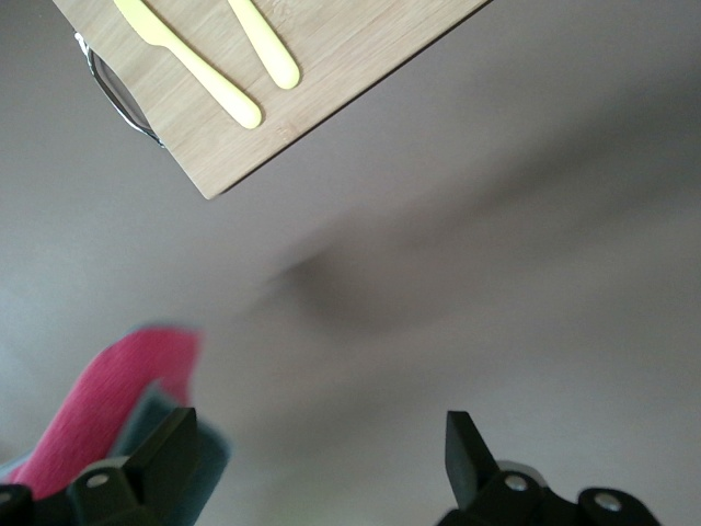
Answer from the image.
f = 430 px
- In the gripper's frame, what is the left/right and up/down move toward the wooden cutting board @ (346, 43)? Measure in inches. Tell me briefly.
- Move the gripper 0.3 in right and 8.2 in up.
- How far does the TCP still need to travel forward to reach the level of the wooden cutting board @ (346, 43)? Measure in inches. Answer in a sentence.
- The approach-axis offset between the TCP and the wooden cutting board @ (346, 43) is 7.1 in.
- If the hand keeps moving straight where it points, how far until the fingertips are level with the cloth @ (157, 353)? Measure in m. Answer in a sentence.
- Only counting the approach direction, the cloth @ (157, 353) is forward of the fingertip plane by 0.058 m.
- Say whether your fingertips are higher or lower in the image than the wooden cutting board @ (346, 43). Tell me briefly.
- The fingertips are lower in the image.
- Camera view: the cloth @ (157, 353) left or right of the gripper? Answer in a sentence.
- To bring the tool in line with the cloth @ (157, 353), nudge it left.
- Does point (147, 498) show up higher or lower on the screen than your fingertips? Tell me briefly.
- Point (147, 498) is lower in the image.
